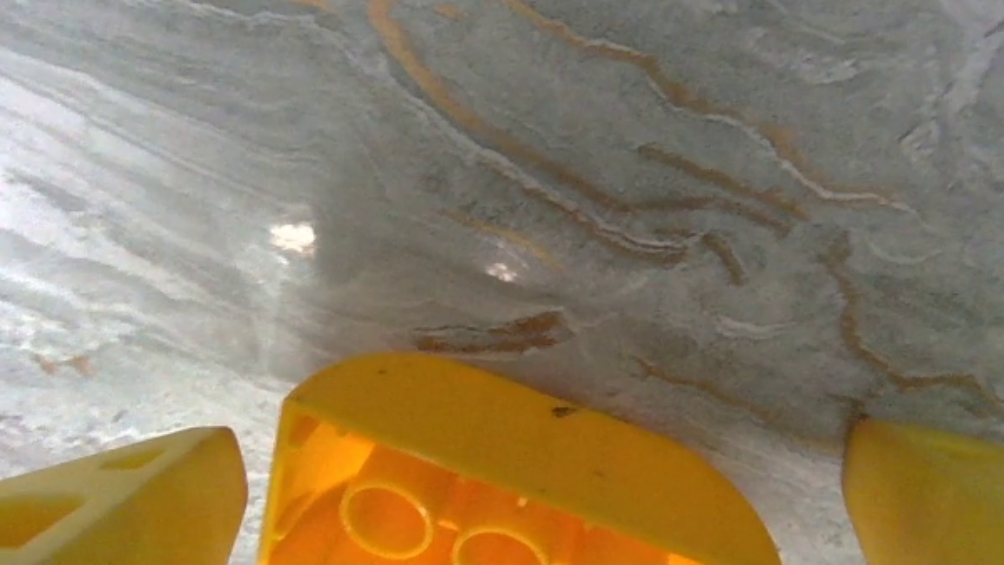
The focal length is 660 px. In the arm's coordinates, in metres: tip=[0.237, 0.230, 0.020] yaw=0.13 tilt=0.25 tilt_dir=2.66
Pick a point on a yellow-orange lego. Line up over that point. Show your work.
Yellow-orange lego: pixel (438, 485)
Where the gripper would land: (546, 456)
Error right in the picture ≈ -0.012 m
Error up in the picture ≈ 0.002 m
Picture right, in the arm's axes = (cos(yaw), sin(yaw)) = (cos(0.13), sin(0.13)) = (0.992, 0.130)
Picture up, in the arm's axes = (-sin(yaw), cos(yaw)) = (-0.130, 0.992)
Move = error right * picture right + error up * picture up = -0.012 * (0.992, 0.130) + 0.002 * (-0.130, 0.992) = (-0.012, 0.000) m
Goal = tip + move = (0.237, 0.230) + (-0.012, 0.000) = (0.225, 0.230) m
Length of the move = sqrt((-0.012)^2 + 0.000^2) = 0.012 m
Lined up to begin with (within 0.02 m)? 0.012 < 0.02, so yes
